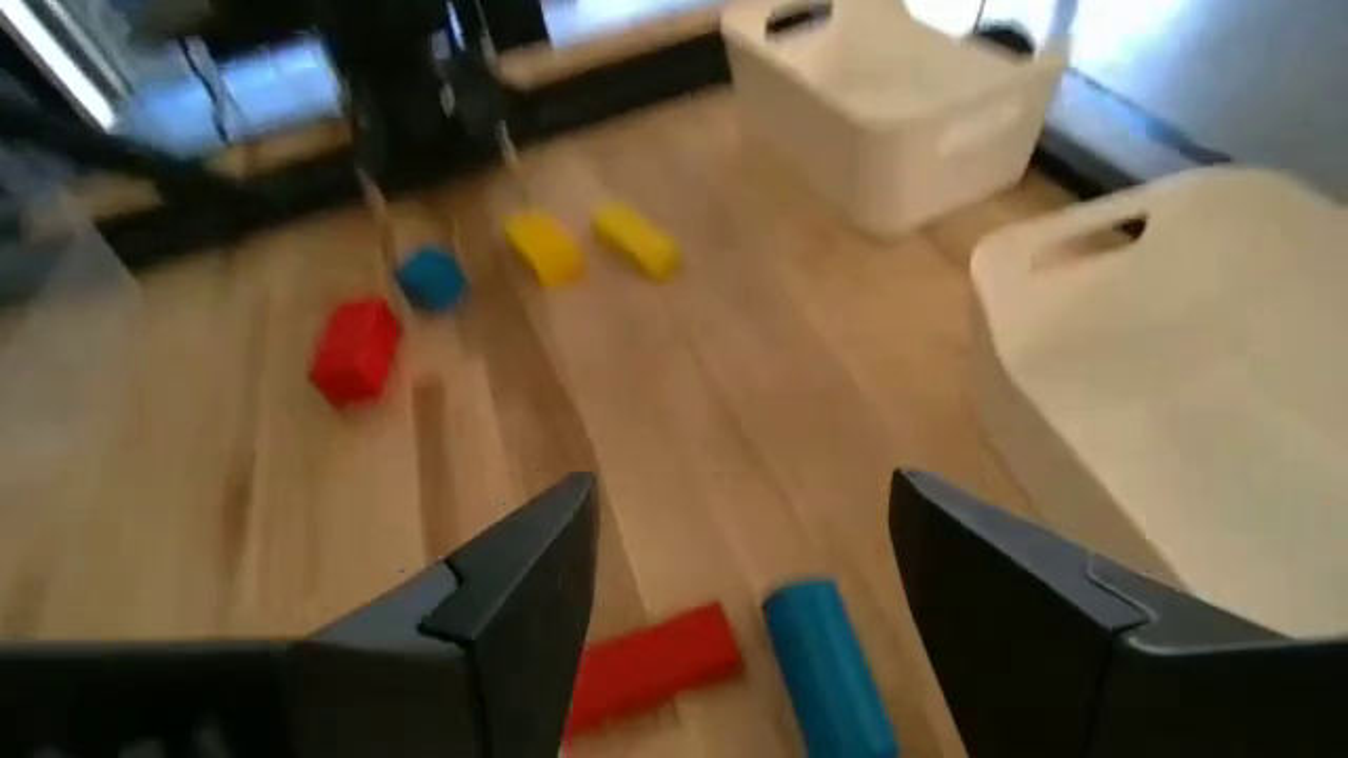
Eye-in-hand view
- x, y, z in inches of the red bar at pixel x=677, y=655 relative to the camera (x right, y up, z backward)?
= (-0.2, -4.1, -10.1)
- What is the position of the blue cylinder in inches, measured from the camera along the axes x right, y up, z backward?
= (1.8, -3.9, -9.1)
